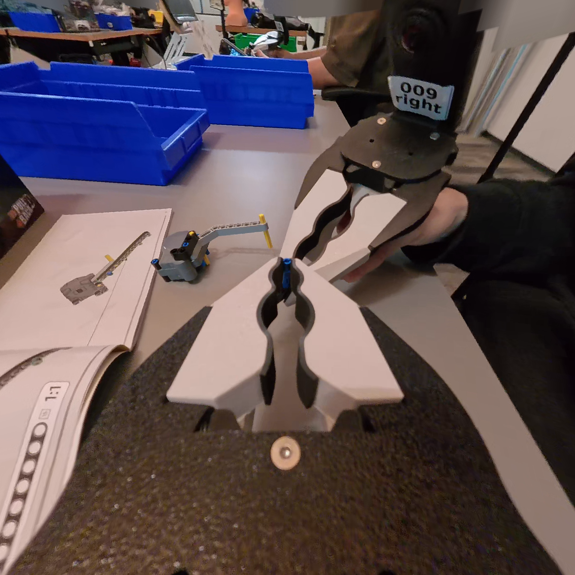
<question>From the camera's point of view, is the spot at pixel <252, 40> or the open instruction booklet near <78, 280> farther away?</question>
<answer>spot at pixel <252, 40></answer>
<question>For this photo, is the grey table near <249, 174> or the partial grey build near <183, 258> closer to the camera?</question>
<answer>partial grey build</answer>
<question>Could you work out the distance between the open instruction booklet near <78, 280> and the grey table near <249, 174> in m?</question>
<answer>0.28</answer>
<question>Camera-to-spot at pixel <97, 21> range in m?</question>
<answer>2.21</answer>
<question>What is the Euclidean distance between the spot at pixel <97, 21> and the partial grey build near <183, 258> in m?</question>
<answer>3.55</answer>
